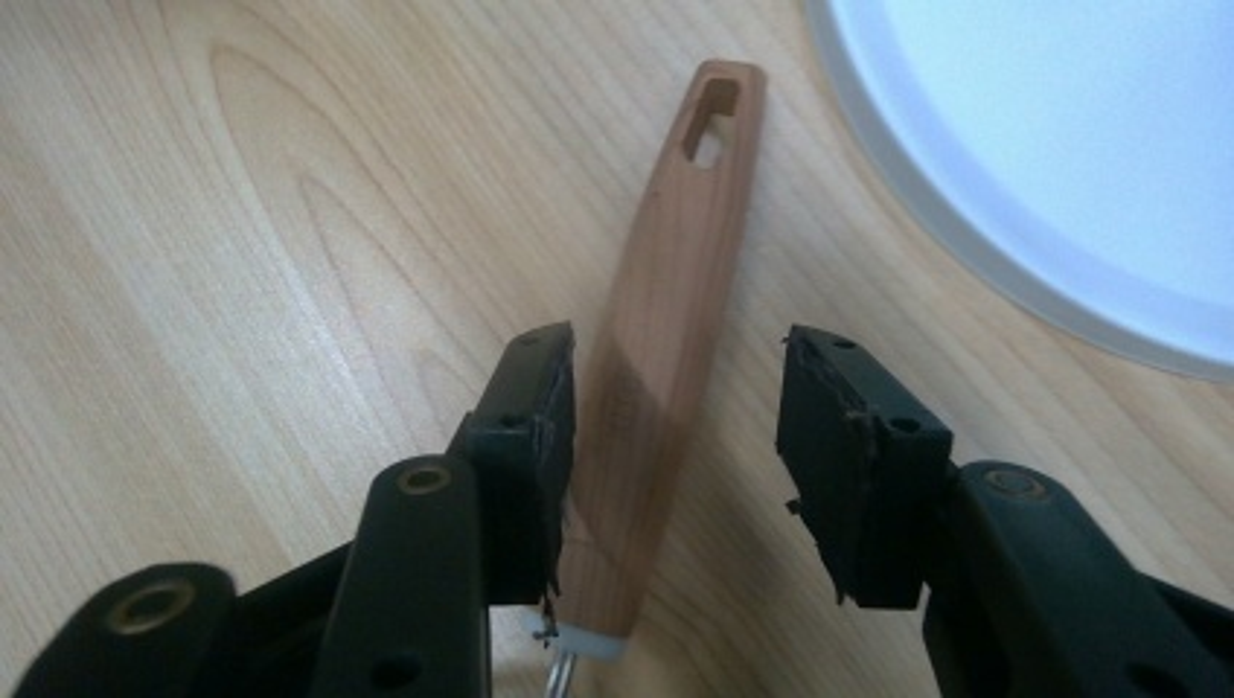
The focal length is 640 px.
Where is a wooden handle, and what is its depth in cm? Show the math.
Location: (650, 367)
Edge pixels: (575, 627), (734, 64)
Size in the image = √((734 − 575)² + (627 − 64)²) = 585 px
True size ≈ 11.7 cm
Depth = focal length × true size / size in the image = 640 × 11.7 / 585 = 12.8 cm
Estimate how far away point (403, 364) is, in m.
0.139
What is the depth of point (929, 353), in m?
0.140
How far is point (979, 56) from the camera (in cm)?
13.9
